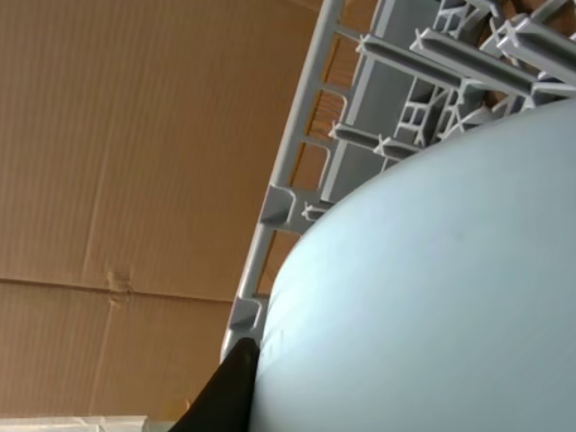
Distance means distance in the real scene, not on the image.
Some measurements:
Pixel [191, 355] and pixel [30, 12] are 17.8in apart.
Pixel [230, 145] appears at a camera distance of 19.2in.
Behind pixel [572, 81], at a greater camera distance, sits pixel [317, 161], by 5.9in.
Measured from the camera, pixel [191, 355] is 22.8in away.
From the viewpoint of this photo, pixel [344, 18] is 11.4in away.
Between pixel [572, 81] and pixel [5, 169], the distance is 18.7in.
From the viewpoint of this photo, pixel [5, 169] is 16.2in away.
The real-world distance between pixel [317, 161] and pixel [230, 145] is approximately 7.7in.
